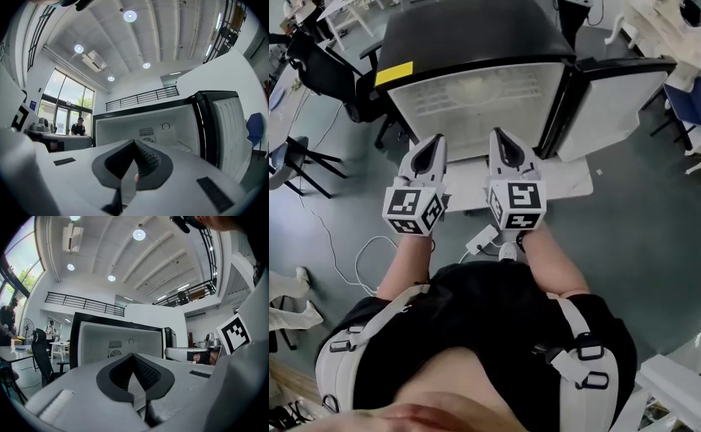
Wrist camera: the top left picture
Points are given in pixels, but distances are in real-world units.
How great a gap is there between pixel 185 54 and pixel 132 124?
6371 mm

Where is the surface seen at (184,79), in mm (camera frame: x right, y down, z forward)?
(2493, -1410, 2749)

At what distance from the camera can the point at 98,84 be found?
4.316 meters

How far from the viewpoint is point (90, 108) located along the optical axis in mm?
4224

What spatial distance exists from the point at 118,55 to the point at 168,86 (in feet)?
12.710

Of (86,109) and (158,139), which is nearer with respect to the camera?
(158,139)

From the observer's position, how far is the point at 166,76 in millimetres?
4345

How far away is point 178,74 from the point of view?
407.0 centimetres

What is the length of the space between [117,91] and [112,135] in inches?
205.14

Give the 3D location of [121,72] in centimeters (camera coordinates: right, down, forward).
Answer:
(-102.9, -284.0, 484.2)

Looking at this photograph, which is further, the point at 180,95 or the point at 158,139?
the point at 180,95

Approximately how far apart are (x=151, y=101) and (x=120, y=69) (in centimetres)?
332.6

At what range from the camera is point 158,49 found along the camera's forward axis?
10.842ft

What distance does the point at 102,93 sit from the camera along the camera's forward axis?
503.4cm

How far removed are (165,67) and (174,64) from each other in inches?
31.43

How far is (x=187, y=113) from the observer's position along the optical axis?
7.45 inches

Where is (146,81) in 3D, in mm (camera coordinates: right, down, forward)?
(839, -1922, 4562)

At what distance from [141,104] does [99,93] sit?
3.314 metres

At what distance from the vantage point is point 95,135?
251 mm

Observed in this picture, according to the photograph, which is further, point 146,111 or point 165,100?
point 165,100

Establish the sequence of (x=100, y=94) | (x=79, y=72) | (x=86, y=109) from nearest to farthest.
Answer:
(x=79, y=72), (x=86, y=109), (x=100, y=94)

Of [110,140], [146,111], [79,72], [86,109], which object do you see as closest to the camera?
[146,111]

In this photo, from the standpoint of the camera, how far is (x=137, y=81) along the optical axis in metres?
4.763
